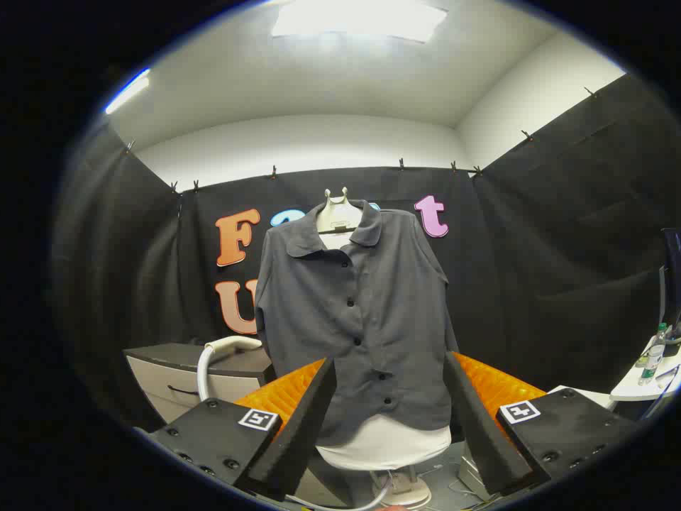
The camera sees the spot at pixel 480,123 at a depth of 1.605 meters.
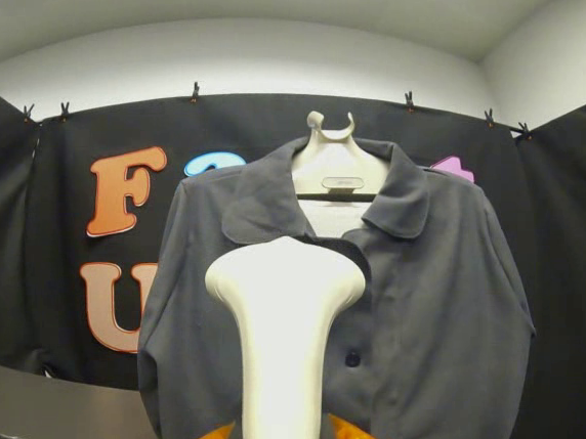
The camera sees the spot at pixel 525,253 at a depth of 1.023 meters.
